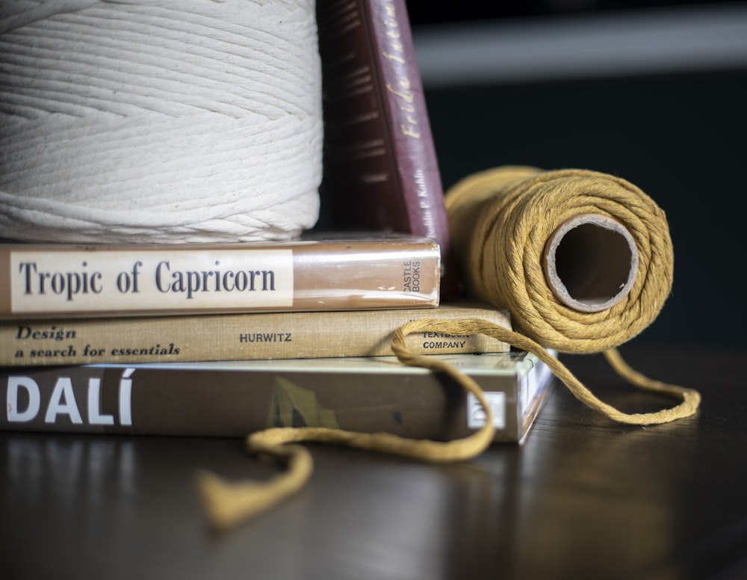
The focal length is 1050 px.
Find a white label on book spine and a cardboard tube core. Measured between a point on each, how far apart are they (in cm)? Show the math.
White label on book spine: pixel (149, 279), depth: about 37.9 cm
Cardboard tube core: pixel (591, 262), depth: about 42.7 cm
Offset in the image plane: about 16.9 cm
Depth offset = 42.7 - 37.9 = 4.8 cm
Distance = sqrt(offset in the image plane^2 + depth offset^2) = sqrt(16.9^2 + 4.8^2) = 17.6 cm
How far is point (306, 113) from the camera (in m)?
0.42
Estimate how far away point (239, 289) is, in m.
0.39
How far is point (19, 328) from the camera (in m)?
0.38
